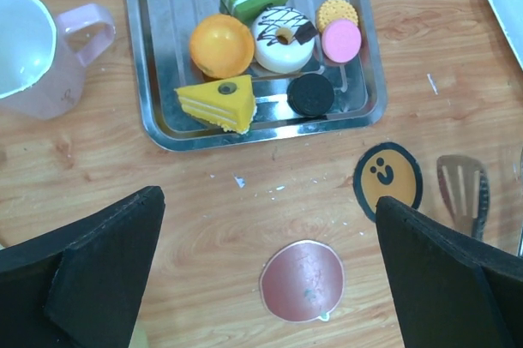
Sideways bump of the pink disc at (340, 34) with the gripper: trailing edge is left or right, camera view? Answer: left
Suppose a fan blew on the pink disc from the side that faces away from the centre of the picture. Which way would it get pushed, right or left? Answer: left
